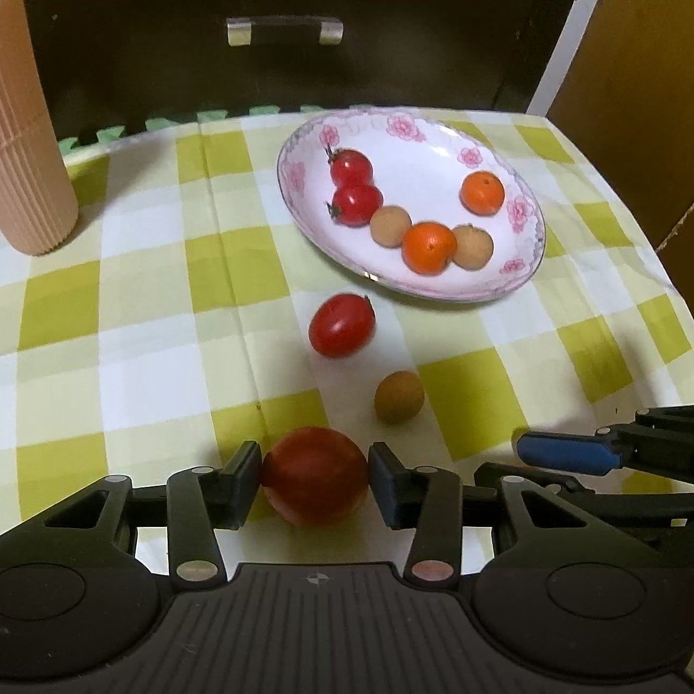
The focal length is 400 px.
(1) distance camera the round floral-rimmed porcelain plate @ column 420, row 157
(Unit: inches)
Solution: That's 10.9 inches.
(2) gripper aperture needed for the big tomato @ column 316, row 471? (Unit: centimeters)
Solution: Just about 3.5 centimeters.
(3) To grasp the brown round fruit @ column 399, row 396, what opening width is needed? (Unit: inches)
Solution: I'd put it at 1.0 inches.
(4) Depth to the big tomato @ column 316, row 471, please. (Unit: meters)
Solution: 0.125 meters from the camera.
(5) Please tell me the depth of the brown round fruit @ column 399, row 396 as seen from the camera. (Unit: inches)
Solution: Looks like 7.3 inches.
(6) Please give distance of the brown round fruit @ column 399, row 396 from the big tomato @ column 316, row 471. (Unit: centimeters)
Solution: The distance is about 7.5 centimeters.
